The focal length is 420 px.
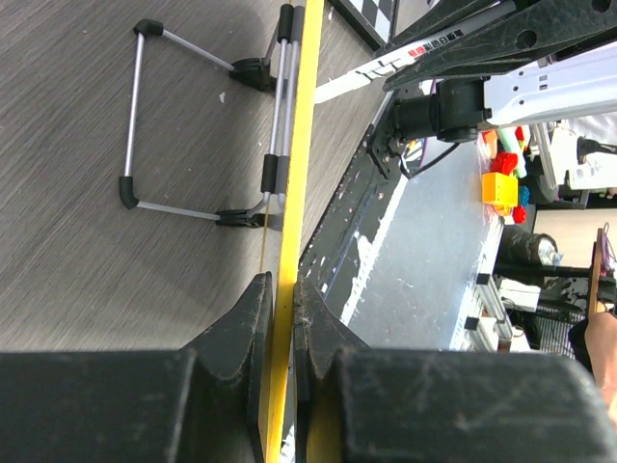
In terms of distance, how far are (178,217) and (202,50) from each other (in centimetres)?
15.5

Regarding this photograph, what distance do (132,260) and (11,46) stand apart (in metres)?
0.17

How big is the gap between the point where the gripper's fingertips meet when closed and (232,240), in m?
0.27

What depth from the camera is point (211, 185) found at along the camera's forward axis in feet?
1.27

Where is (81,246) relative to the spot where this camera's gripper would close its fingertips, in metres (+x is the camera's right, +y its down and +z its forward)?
(-0.156, -0.008, 0.147)

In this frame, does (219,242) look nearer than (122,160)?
No

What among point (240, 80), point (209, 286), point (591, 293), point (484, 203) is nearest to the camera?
point (209, 286)

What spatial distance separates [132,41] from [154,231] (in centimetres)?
15.4

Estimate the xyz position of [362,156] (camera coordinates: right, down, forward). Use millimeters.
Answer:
(76, -105, 590)

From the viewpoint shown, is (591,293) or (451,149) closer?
(451,149)

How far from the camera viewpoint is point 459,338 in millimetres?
868

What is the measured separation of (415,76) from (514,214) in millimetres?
944

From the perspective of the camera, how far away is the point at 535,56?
216 mm

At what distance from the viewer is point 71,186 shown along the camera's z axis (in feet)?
0.96

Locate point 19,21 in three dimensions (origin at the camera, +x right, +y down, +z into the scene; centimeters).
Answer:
(-19.3, -14.0, 26.6)

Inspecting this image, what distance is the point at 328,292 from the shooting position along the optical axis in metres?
0.53

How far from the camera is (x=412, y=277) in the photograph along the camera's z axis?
0.70 m

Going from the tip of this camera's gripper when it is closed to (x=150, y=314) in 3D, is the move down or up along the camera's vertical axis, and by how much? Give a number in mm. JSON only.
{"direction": "down", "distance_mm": 51}

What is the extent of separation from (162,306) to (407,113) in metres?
0.46

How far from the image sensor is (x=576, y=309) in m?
3.46

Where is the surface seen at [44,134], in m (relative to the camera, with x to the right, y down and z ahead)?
(-0.183, -0.067, 0.278)

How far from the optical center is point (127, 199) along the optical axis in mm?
317

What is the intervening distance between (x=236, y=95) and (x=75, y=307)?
245mm

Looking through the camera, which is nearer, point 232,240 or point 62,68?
point 62,68

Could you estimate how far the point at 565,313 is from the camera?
3624 millimetres

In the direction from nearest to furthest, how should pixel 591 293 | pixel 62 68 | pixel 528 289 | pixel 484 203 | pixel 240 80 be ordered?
pixel 62 68, pixel 240 80, pixel 484 203, pixel 591 293, pixel 528 289

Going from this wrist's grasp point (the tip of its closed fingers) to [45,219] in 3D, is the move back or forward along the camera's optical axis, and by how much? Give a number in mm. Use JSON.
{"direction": "forward", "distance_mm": 129}
